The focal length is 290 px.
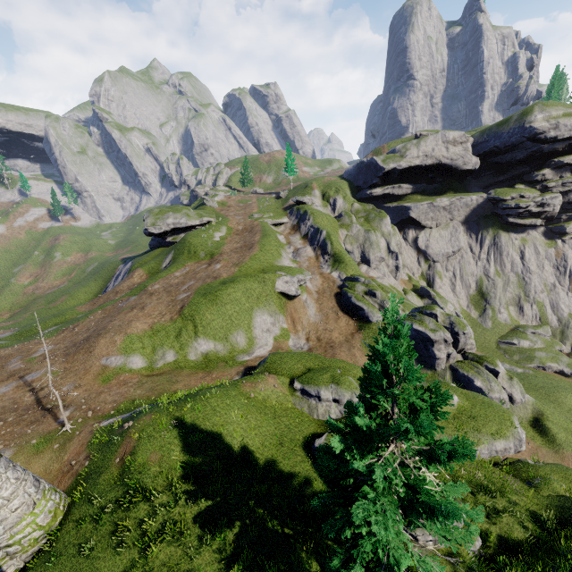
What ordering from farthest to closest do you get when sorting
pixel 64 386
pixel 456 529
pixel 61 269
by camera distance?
pixel 61 269, pixel 64 386, pixel 456 529

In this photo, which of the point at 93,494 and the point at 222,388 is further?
the point at 222,388

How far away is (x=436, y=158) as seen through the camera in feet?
192

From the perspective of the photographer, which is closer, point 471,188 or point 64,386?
point 64,386

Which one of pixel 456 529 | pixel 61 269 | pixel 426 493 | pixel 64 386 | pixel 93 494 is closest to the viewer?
pixel 426 493

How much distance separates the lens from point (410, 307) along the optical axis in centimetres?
4541

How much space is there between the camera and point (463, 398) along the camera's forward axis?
20547mm

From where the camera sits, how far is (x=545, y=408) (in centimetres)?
2830

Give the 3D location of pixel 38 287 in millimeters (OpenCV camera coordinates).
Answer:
(-59350, 322, 68688)

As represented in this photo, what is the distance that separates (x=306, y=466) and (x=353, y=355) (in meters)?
16.9

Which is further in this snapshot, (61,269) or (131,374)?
(61,269)

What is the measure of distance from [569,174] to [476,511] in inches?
2910

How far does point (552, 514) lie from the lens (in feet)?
46.6

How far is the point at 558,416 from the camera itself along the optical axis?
27.8m

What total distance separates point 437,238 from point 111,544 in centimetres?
6600

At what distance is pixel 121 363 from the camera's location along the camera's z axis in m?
27.9

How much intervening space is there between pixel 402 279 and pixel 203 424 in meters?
49.3

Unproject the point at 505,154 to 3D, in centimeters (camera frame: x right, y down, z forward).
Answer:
(4471, -2686, 5828)

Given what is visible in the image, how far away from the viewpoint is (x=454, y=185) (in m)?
63.2

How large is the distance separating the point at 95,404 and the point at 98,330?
1040 centimetres

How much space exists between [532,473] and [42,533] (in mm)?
26787

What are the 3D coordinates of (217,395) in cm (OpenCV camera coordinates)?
(-478, 765, 1998)

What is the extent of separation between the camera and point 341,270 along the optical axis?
4272 centimetres
